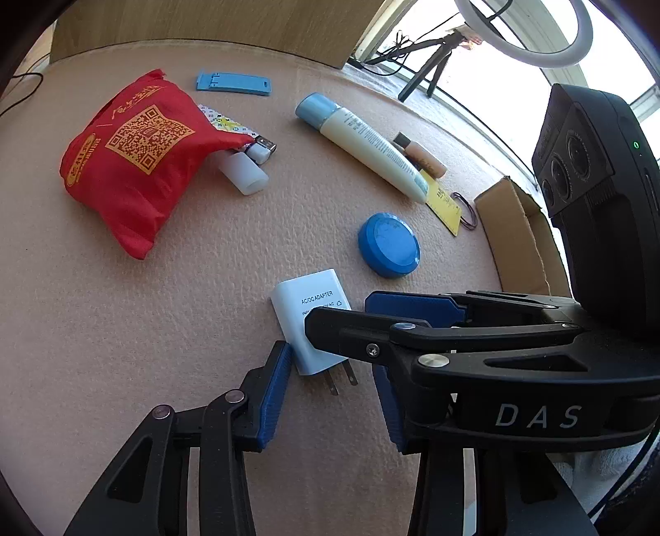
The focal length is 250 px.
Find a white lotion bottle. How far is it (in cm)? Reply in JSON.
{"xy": [338, 123], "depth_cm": 18.3}
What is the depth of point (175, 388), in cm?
9.8
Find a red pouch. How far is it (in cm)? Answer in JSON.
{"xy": [134, 161], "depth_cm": 8.2}
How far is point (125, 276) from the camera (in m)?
0.102
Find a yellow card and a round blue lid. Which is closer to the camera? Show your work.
Yellow card: at (438, 200), depth ~ 24.9 cm
Round blue lid: at (388, 244), depth ~ 17.1 cm
Depths: 17.1 < 24.9
Closer to the camera: round blue lid
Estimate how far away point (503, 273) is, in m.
0.258
